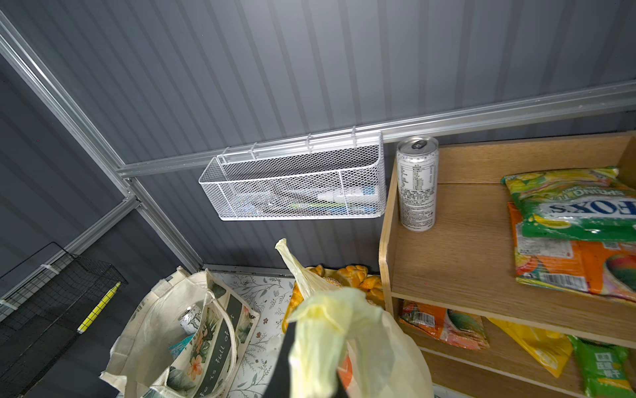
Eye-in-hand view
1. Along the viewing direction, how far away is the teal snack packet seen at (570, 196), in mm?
308 millimetres
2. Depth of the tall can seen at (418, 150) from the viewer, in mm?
320 millimetres
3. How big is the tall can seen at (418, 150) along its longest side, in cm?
14.9 centimetres
